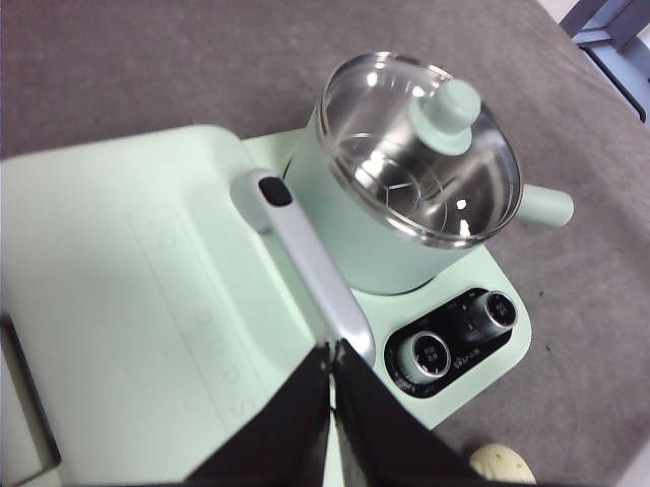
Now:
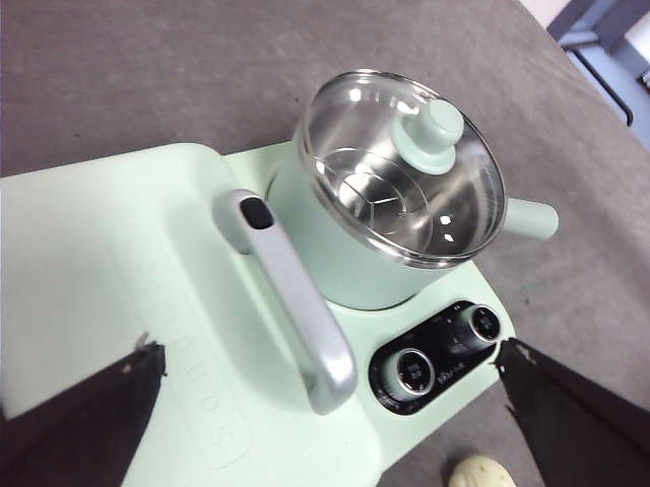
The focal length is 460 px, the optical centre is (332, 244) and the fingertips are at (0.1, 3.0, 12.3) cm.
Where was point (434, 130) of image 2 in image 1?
[451, 110]
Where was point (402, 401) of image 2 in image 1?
[418, 384]
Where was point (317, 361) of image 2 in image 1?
[337, 334]
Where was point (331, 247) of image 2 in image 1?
[349, 227]
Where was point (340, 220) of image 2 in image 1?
[359, 200]
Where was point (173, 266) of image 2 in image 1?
[193, 243]
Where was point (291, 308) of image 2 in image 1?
[312, 283]
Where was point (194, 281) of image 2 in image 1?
[214, 258]
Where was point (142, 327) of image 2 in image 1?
[165, 302]
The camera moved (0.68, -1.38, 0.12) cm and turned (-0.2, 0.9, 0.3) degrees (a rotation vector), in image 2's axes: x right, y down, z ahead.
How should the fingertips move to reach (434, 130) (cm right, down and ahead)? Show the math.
Same point in image 1: (451, 110)
Lens distortion: small
Corrected for the turn = (451, 110) rotated by (0.2, -0.9, -0.3) degrees = (443, 108)
Parallax in y = 108 − 130 = -22 px
Pixels from centre = 108 − 244 = -136 px
Depth = (focal length × move down − pixels from centre × move ahead) ÷ parallax = (460 × (-1.38) − (-136) × 0.12) ÷ (-22) = (-634.8 − (-16.32)) ÷ (-22) = -618.48 ÷ (-22) = 28.1 cm
Right of the camera = (x − centre x) × depth ÷ focal length = (434 − 332) × 28.1 ÷ 460 = 6.2 cm
Down from the camera = (y − centre y) × depth ÷ focal length = (130 − 244) × 28.1 ÷ 460 = -7.0 cm
From the fingertips = (right, down, depth) − fingertips = (6.2, -7.0, 28.1) − (0.1, 3.0, 12.3) = (6.1, -10.0, 15.8) cm
Between the fingers? no
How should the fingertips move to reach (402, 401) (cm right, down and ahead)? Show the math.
Same point in image 1: (418, 384)
Lens distortion: small
Corrected for the turn = (418, 384) rotated by (0.2, -0.9, -0.3) degrees = (411, 381)
Parallax in y = 381 − 401 = -20 px
Pixels from centre = 381 − 244 = 137 px
Depth = (focal length × move down − pixels from centre × move ahead) ÷ parallax = (460 × (-1.38) − 137 × 0.12) ÷ (-20) = (-634.8 − 16.44) ÷ (-20) = -651.24 ÷ (-20) = 32.6 cm
Right of the camera = (x − centre x) × depth ÷ focal length = (402 − 332) × 32.6 ÷ 460 = 5.0 cm
Down from the camera = (y − centre y) × depth ÷ focal length = (401 − 244) × 32.6 ÷ 460 = 11.1 cm
From the fingertips = (right, down, depth) − fingertips = (5.0, 11.1, 32.6) − (0.1, 3.0, 12.3) = (4.9, 8.1, 20.3) cm
Between the fingers? no
